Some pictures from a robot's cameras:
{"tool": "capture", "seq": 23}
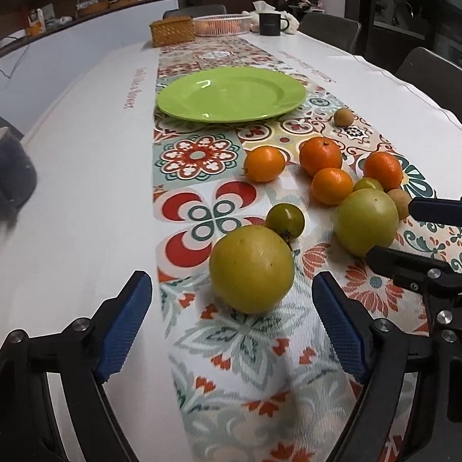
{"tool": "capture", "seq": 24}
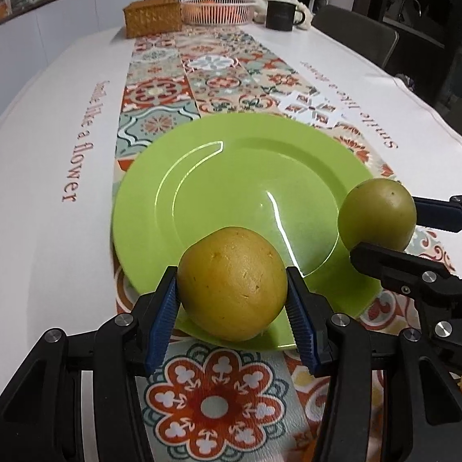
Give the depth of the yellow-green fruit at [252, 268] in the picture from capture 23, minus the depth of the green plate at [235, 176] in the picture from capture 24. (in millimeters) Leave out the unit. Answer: -91
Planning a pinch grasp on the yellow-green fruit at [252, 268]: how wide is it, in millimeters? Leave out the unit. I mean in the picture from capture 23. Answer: 47
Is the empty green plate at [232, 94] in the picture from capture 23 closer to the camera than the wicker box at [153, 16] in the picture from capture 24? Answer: yes
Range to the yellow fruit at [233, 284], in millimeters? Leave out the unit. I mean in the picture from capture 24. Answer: 91
